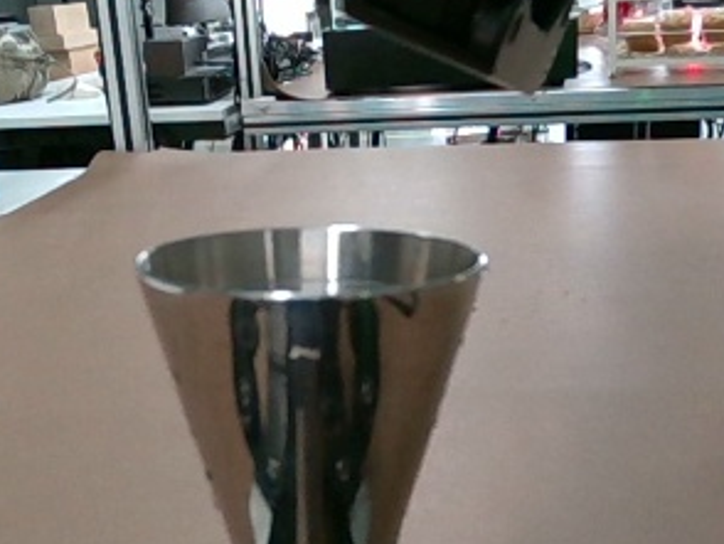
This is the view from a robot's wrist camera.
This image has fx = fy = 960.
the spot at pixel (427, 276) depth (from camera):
13.7 cm.
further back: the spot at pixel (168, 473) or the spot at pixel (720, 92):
The spot at pixel (720, 92).
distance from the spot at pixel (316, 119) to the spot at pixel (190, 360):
168.8 cm.
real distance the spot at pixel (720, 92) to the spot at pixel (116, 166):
113.2 cm.
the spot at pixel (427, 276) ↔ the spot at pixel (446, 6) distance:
12.7 cm.
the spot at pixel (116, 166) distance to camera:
119.5 cm.
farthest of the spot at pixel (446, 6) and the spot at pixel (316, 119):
The spot at pixel (316, 119).
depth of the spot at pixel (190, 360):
11.4 cm.
